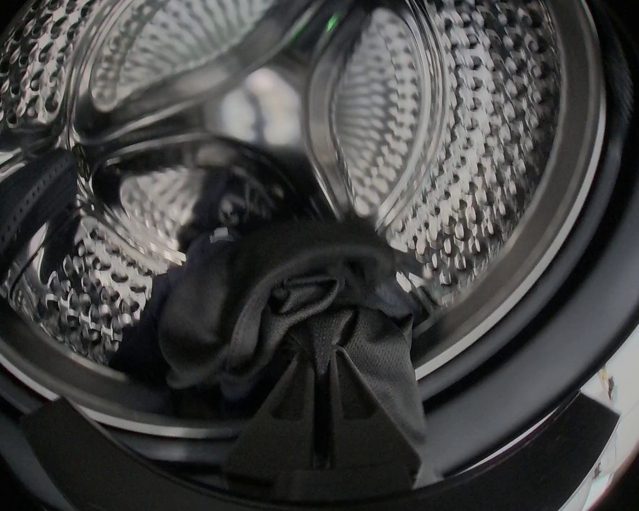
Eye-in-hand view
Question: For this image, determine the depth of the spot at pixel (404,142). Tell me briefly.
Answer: 0.223m from the camera.

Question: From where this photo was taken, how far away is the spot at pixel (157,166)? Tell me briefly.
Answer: Somewhere near 0.156m.

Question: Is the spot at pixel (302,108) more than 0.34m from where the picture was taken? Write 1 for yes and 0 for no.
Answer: 0

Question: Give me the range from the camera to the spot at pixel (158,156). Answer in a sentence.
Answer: The depth is 0.148m.

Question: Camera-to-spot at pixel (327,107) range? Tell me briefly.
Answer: Roughly 0.158m from the viewpoint.

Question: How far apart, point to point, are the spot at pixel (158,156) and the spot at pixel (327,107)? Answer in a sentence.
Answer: I'd say 0.189m.

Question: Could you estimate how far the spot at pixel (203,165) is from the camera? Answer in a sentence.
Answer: Its depth is about 0.172m.

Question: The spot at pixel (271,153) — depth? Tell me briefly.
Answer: Roughly 0.183m from the viewpoint.

